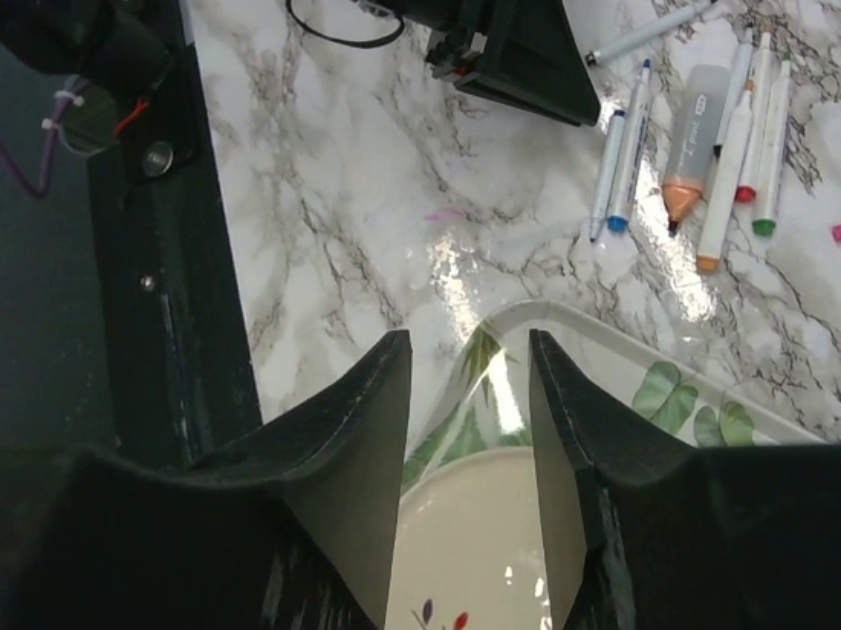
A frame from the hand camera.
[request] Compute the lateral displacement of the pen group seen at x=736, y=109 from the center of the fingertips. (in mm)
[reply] 147 to the right
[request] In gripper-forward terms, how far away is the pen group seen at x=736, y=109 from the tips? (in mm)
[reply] 208
